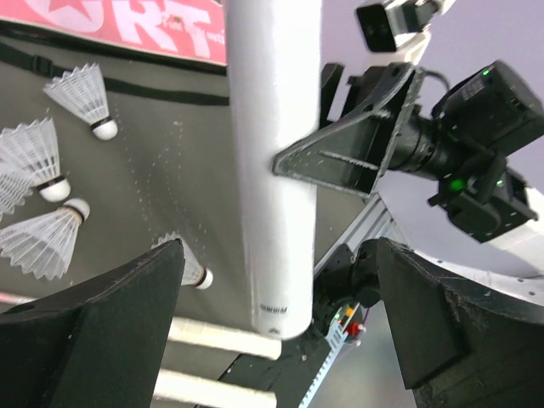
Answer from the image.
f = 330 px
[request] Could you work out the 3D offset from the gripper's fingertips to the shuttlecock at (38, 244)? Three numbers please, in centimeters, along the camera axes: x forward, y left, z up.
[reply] 14.2, 21.2, -1.6
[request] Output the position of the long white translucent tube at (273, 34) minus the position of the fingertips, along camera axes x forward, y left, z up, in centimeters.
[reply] 4.9, 0.3, 12.1
